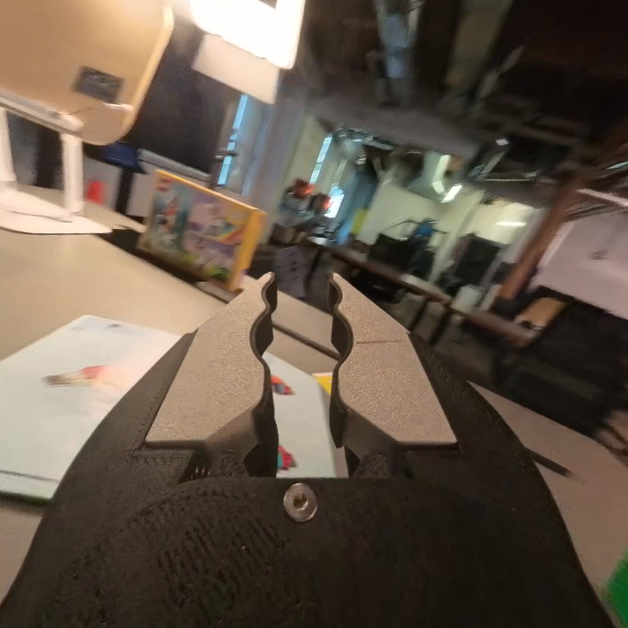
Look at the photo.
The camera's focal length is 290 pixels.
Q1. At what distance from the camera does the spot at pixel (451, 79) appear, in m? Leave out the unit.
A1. 3.300

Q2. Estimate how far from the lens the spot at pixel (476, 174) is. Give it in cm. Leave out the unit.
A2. 488.8

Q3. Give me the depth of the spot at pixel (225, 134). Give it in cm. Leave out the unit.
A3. 66.3

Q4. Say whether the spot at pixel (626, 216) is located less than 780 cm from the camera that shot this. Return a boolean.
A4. True

